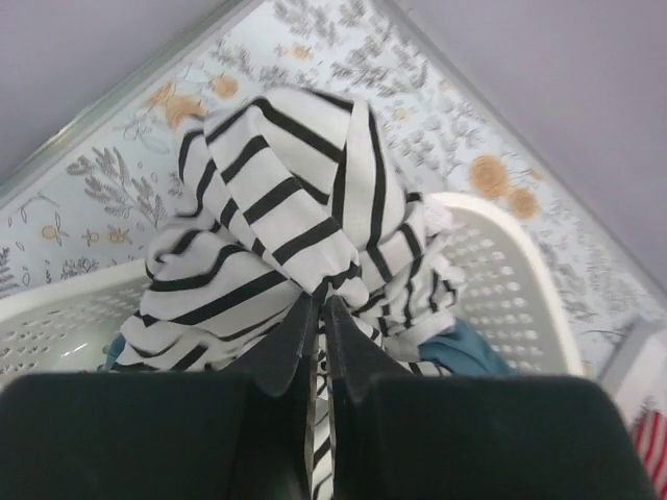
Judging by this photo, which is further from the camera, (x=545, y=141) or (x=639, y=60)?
(x=545, y=141)

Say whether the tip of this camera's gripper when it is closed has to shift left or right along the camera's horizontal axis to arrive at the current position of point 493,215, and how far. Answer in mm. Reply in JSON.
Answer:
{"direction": "right", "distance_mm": 108}

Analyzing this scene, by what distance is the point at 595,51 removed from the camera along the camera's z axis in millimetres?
297

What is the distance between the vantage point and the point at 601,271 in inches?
15.02

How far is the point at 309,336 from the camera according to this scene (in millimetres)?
99

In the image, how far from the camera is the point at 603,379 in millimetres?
361

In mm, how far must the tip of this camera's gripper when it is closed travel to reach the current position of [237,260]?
36

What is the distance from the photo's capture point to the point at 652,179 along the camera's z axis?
0.342 m

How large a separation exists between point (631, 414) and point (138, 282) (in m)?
0.404

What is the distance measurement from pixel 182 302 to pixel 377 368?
10.4 centimetres

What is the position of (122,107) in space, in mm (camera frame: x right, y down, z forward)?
(-151, -109, 301)

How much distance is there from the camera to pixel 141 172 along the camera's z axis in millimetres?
292

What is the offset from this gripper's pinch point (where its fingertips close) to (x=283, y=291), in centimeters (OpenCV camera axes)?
(-1.4, -0.4, 0.1)

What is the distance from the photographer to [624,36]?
0.278 m

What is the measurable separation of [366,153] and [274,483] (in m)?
0.131

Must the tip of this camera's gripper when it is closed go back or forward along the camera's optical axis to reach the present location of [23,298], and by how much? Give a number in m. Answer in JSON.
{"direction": "forward", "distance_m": 0.040}

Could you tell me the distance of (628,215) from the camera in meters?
0.384

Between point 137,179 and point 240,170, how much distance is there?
0.180 metres

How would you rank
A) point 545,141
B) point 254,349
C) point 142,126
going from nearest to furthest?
point 254,349, point 142,126, point 545,141

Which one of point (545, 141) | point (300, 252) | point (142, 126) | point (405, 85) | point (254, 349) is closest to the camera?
point (254, 349)

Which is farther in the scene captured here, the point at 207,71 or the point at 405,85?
the point at 405,85

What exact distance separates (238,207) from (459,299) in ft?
0.737

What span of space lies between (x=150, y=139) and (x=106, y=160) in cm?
3.4

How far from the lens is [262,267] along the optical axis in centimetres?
15.1

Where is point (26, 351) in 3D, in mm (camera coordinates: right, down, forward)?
(-165, 54, 223)

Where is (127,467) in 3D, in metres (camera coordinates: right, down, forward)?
(-0.014, 0.015, 0.029)

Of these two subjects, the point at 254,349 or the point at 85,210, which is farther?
the point at 85,210
